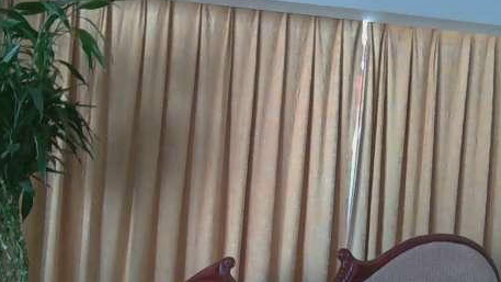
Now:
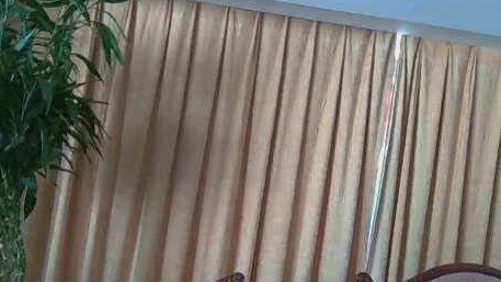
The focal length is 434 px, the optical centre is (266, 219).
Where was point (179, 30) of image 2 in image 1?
[155, 29]
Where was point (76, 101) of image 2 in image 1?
[63, 106]
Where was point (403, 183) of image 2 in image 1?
[377, 163]
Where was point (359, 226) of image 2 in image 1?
[338, 206]
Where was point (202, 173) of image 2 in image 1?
[187, 166]
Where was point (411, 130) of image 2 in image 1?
[381, 112]
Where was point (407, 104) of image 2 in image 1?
[376, 88]
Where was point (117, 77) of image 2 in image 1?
[99, 78]
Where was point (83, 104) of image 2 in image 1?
[71, 108]
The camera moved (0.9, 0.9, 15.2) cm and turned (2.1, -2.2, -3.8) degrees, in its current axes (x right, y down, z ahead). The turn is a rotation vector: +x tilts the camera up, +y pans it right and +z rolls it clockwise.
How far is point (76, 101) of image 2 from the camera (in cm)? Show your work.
Same point in image 1: (63, 106)
Lens distortion: small
Without the rotation = (63, 106) rotated by (-2.1, 2.2, 3.8) degrees = (92, 112)
Shift in x = 92 - 76 = 16 px
Pixels from centre = 92 - 266 = -174 px
Depth = (focal length * move right - pixels from centre * move ahead) / shift = (434 * 0.9 - (-174) * 15.2) / 16 = (390.6 - (-2644.8)) / 16 = 3035.4 / 16 = 189.7 cm
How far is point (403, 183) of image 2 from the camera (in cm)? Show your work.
Same point in image 1: (377, 163)
Lens distortion: small
Without the rotation = (377, 163) rotated by (-2.1, 2.2, 3.8) degrees = (397, 187)
Shift in x = 397 - 403 = -6 px, too small to triangulate
Depth by eye ≈ 251.5 cm
